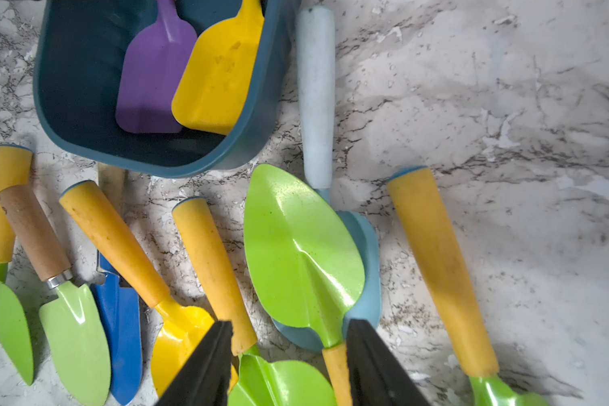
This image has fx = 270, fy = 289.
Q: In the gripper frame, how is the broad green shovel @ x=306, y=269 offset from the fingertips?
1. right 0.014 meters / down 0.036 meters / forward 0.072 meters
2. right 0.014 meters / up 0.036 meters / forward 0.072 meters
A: 1
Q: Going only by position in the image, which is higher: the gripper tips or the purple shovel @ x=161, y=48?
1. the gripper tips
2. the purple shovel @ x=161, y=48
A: 2
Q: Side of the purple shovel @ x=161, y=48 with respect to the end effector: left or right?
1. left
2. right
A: 1
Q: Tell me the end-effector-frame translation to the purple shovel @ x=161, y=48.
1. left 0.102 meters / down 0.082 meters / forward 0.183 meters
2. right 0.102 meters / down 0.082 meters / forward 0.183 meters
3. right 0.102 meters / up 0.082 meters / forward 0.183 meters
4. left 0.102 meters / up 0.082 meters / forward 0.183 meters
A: 4
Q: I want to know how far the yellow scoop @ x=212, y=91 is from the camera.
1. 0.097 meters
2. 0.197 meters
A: 2
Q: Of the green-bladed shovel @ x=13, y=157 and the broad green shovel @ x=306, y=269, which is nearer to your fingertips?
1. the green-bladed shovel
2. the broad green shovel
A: 2
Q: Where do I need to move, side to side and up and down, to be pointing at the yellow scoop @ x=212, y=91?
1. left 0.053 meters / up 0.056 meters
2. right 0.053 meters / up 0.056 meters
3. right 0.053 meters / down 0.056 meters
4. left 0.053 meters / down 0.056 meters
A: 1
